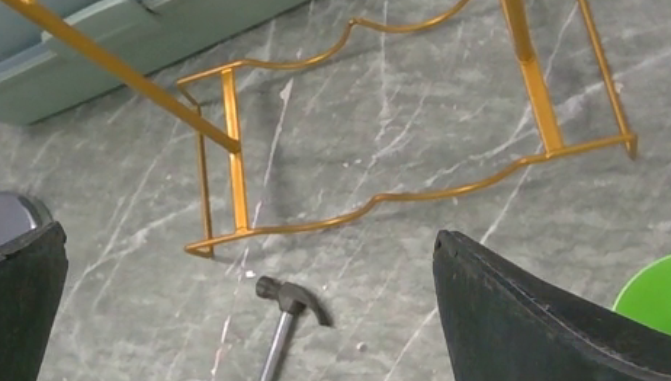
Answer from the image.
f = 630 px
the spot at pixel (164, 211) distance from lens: 0.574 meters
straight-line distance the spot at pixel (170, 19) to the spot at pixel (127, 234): 0.205 meters
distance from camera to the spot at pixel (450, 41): 0.523 meters
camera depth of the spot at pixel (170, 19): 0.523 meters
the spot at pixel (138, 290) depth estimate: 0.564 meters
